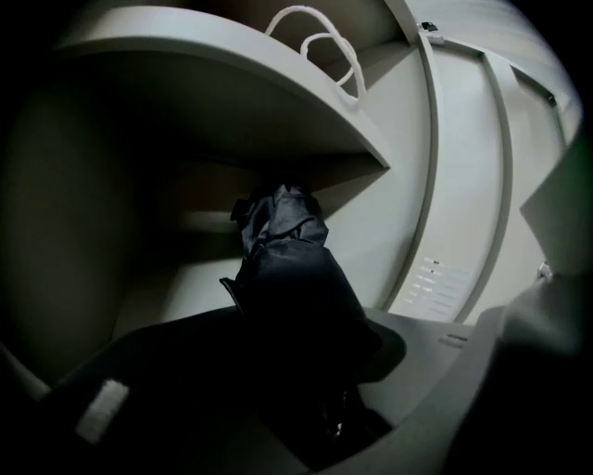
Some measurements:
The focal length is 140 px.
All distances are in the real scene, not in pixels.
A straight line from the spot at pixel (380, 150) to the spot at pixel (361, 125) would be 4 cm long.
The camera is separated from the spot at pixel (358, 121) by 9 cm.
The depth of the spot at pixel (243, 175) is 35 cm.
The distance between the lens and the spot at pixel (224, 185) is 33 cm.
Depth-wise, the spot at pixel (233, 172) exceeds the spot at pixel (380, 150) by 21 cm.
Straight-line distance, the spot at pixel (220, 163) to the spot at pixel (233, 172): 4 cm.
